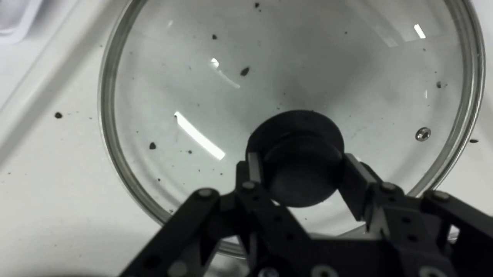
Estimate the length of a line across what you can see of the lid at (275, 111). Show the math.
Actual size ≈ 25.8 cm
Edge pixels: (100, 111), (477, 111)
Apparent size = 477 - 100 = 377 px
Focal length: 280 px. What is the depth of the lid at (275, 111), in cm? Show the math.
Depth = focal length · actual size / apparent size = 280 · 25.8 / 377 = 19.2 cm
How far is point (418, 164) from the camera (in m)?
0.25
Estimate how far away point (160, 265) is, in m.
0.08
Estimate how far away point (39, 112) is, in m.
0.21
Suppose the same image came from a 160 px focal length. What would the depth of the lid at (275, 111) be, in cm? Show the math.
Depth = focal length · actual size / apparent size = 160 · 25.8 / 377 = 10.9 cm
